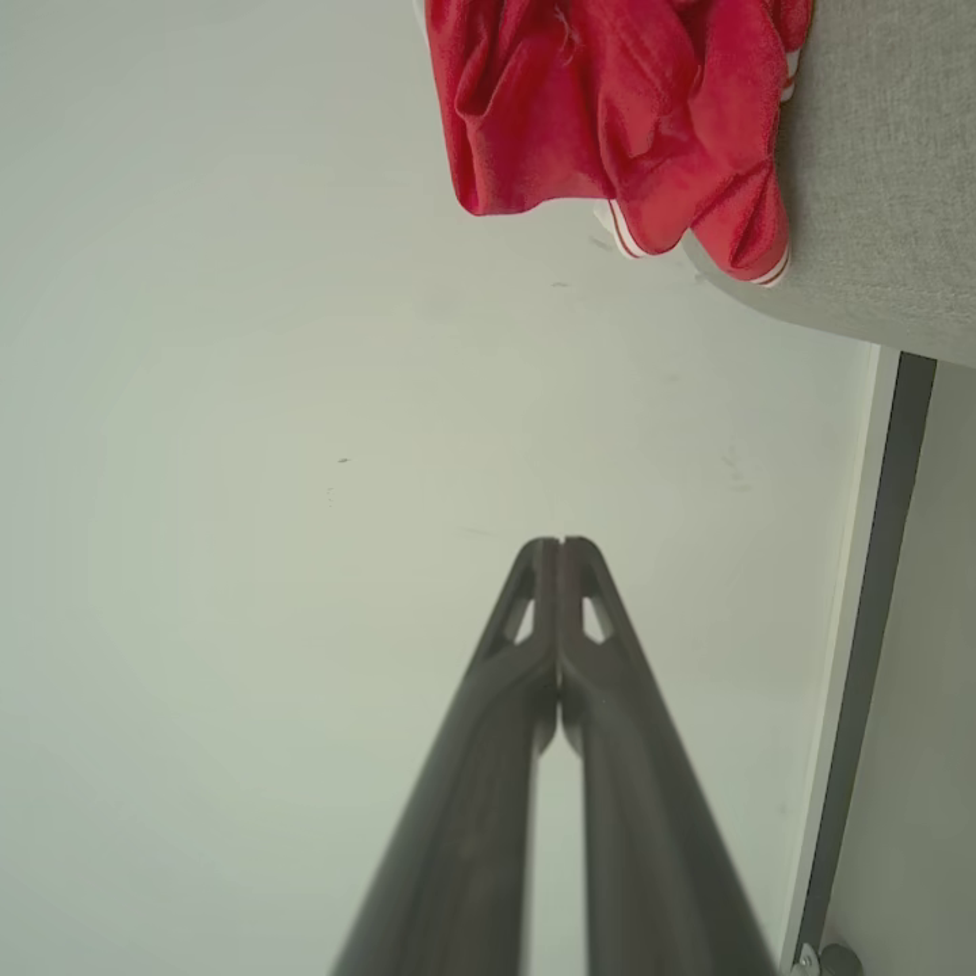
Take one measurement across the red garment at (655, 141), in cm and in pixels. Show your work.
Physical size ~ 12.1 cm
Edge pixels: (446, 141), (773, 141)
Apparent size = 773 - 446 = 327 px
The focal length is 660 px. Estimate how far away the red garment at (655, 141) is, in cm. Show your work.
Distance = focal length * physical size / apparent size = 660 * 12.1 / 327 = 24.4 cm
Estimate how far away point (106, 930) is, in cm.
85.8
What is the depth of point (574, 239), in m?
0.570
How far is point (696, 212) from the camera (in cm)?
27.0
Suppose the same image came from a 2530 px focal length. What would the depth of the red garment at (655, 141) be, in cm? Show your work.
Distance = focal length * physical size / apparent size = 2530 * 12.1 / 327 = 93.6 cm
